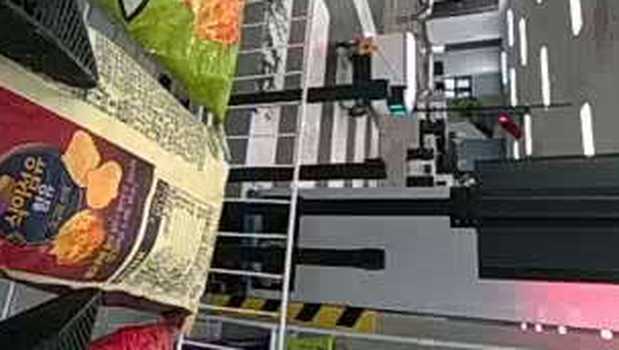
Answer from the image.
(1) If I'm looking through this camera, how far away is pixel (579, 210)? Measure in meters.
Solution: That's 1.122 meters.
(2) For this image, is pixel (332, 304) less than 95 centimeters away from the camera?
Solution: No.
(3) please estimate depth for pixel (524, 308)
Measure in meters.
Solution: 1.769 meters from the camera.
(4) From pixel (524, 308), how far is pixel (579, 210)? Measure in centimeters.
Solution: It comes to 79.7 centimeters.
